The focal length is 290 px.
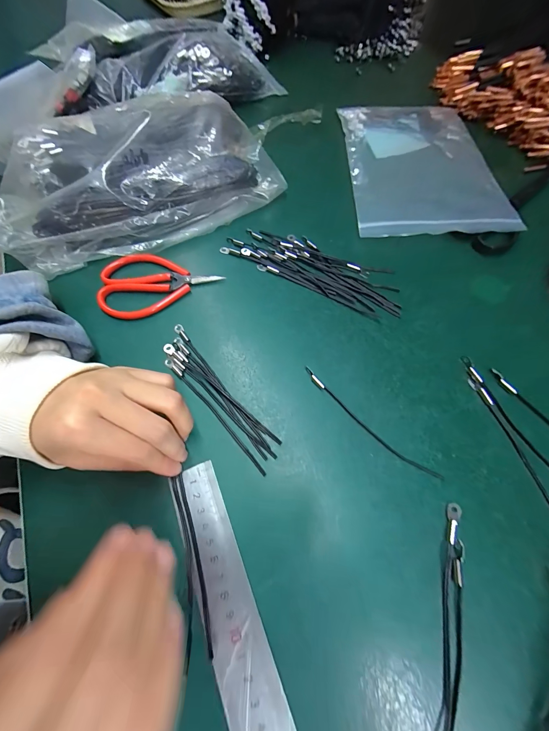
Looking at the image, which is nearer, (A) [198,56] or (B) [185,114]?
(B) [185,114]

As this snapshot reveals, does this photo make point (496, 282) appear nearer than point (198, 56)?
Yes

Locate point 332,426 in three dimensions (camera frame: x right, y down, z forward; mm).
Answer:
(44, 47, 224)

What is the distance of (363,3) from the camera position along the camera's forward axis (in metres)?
0.436

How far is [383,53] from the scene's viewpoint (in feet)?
1.494

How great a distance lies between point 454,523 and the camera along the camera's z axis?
185 millimetres

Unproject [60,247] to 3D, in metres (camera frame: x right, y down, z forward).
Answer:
(-0.209, -0.115, 0.285)

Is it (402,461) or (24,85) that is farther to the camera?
(24,85)

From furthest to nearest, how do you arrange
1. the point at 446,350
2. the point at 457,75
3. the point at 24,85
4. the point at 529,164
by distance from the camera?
the point at 457,75
the point at 529,164
the point at 24,85
the point at 446,350

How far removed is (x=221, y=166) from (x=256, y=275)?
11.1cm

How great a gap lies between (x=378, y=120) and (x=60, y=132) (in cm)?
36.2

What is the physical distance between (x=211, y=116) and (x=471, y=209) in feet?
0.934

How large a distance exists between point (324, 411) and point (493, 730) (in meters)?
0.188

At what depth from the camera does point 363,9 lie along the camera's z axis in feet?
1.452

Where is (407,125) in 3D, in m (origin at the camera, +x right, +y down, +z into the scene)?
(0.161, -0.291, 0.354)

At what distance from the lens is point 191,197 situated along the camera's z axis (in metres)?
0.294

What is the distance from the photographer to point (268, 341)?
25.9cm

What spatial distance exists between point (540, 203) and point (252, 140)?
0.310 m

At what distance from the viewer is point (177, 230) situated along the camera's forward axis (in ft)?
1.004

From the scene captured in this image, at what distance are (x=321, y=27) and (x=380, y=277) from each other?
1.756ft

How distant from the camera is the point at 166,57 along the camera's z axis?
1.163 feet

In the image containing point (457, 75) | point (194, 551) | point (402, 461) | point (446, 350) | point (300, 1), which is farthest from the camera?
point (300, 1)

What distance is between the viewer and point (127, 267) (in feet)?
0.947
